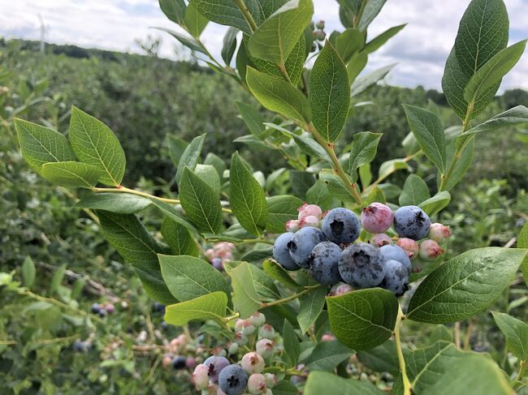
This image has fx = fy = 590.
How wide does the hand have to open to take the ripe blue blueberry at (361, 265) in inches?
0.6 in

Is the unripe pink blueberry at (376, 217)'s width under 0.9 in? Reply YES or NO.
YES

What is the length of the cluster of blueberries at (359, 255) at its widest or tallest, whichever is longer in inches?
2.4 in

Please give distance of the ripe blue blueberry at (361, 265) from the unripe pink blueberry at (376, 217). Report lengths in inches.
1.0 in

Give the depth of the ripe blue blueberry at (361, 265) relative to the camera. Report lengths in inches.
7.5 in

